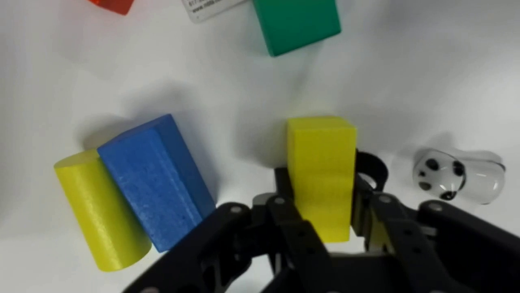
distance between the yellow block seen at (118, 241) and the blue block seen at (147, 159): 48 millimeters
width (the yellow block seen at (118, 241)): 24 millimeters
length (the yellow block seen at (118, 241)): 61 millimeters
